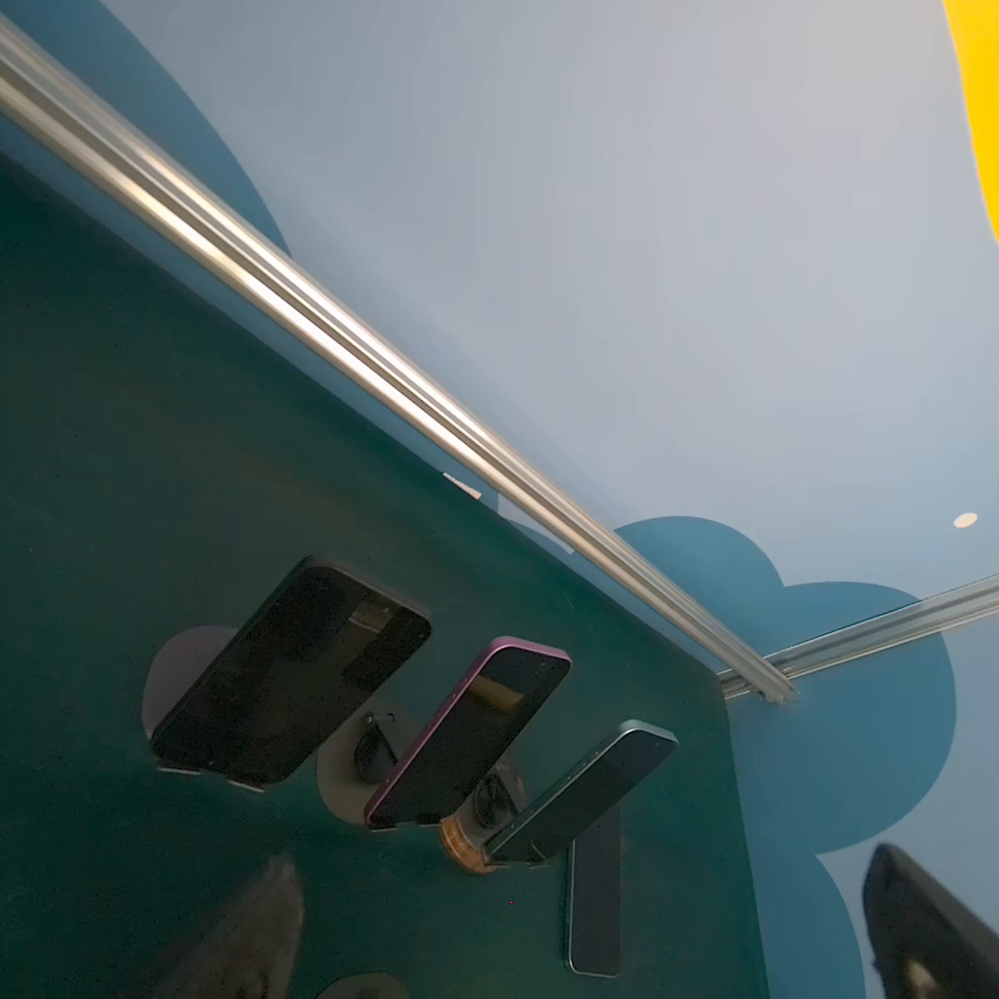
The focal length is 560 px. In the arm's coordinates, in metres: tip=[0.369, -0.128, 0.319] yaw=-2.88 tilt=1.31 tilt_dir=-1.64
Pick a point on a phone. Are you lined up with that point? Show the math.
Phone: pixel (519, 671)
Spot straight below the gripper: (41, 988)
Offset right in the picture: about 0.125 m
Offset up in the picture: about 0.138 m
Picture right, in the arm's axes = (cos(yaw), sin(yaw)) = (cos(-2.88), sin(-2.88)) = (-0.966, -0.259)
Picture up, in the arm's axes = (-sin(yaw), cos(yaw)) = (0.259, -0.966)
Move = offset right * picture right + offset up * picture up = 0.125 * (-0.966, -0.259) + 0.138 * (0.259, -0.966) = (-0.085, -0.166) m
Target = tip + move = (0.369, -0.128) + (-0.085, -0.166) = (0.284, -0.294) m
Length of the move = sqrt((-0.085)^2 + (-0.166)^2) = 0.186 m
Lined up (within 0.02 m)? 0.186 >= 0.02, so no
